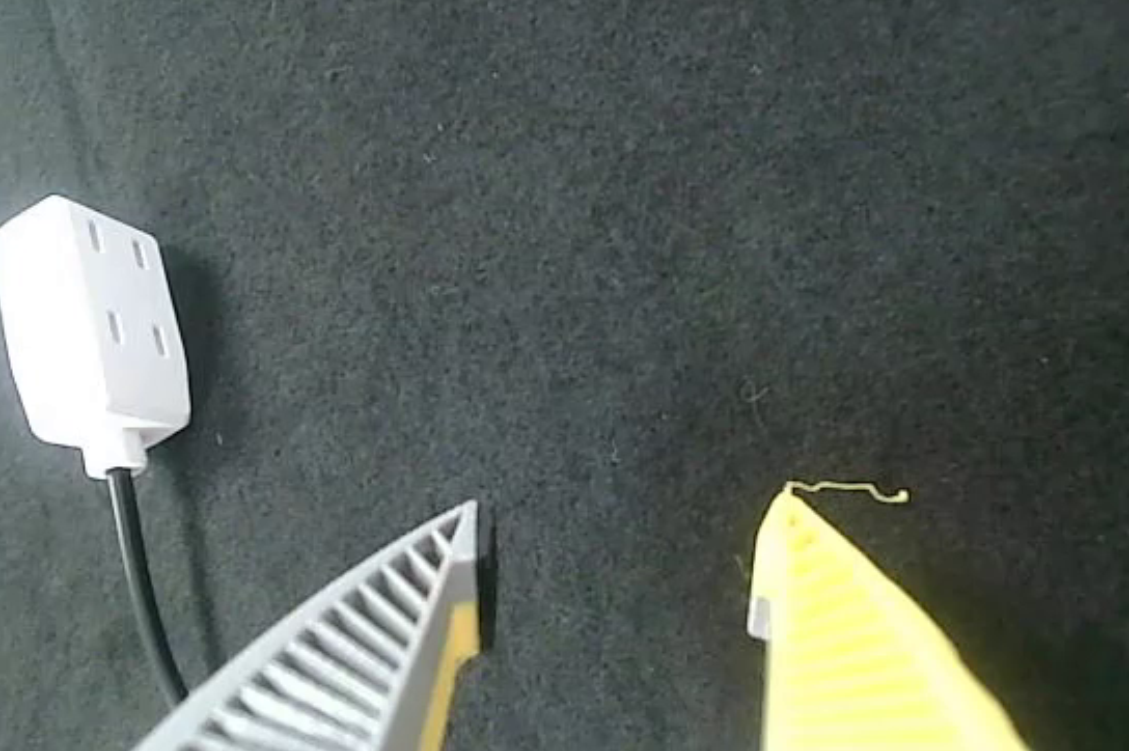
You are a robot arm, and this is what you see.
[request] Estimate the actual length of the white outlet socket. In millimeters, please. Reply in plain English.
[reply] The overall length of the white outlet socket works out to 57 mm.
